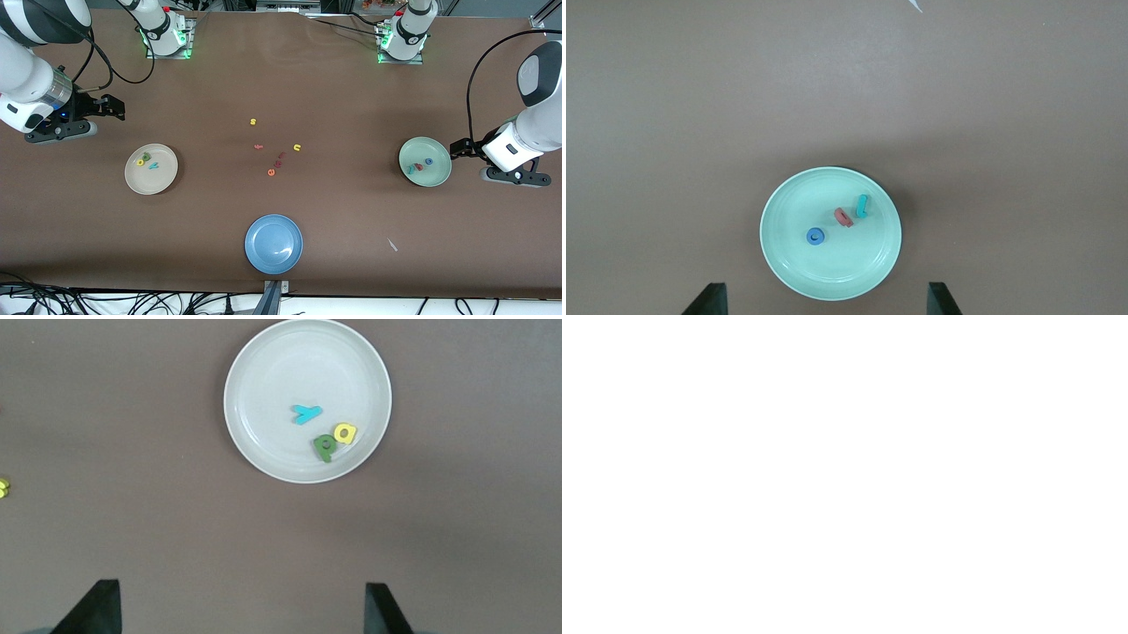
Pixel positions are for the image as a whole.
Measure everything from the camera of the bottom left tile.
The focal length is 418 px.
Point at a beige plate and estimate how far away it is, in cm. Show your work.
Position in the image: (271, 379)
Edges: (247, 460), (367, 341)
Apparent size = sqrt((367 - 247)^2 + (460 - 341)^2) = 169 px
Actual size ≈ 20.0 cm
Distance = focal length * actual size / apparent size = 418 * 20.0 / 169 = 49.5 cm
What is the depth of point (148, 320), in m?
0.496
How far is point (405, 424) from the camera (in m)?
0.521
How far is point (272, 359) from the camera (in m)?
0.496
